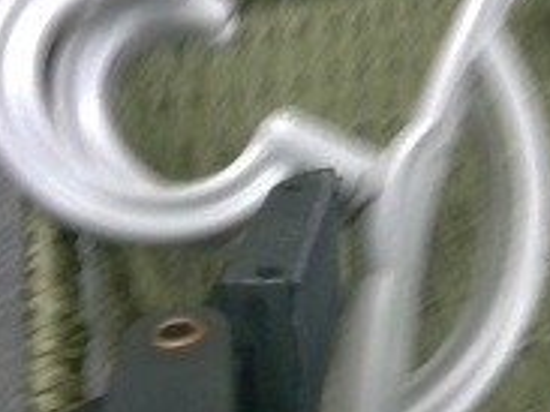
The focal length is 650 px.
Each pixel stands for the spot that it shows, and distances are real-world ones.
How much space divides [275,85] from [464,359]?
0.148m

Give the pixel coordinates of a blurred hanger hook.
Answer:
[73, 97]

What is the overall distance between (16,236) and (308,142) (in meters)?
0.868

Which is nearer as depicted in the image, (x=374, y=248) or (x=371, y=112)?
(x=374, y=248)

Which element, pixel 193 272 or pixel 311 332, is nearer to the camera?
pixel 311 332

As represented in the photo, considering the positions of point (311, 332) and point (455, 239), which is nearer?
point (311, 332)

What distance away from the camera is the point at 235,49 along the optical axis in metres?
0.283

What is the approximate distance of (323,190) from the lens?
99 mm

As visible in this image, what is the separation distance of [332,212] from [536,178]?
100 mm

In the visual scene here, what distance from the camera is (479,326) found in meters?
0.171

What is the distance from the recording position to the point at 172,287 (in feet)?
0.794

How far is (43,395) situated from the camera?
0.125 m

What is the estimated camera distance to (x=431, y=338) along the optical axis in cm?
23.0

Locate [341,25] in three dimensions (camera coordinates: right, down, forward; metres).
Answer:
(0.029, -0.080, 0.283)

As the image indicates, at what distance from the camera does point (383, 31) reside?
28.1 cm

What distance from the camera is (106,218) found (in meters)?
0.141

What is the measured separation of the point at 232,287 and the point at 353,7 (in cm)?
23.6

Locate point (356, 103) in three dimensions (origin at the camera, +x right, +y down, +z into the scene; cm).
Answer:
(3.4, -4.2, 26.8)
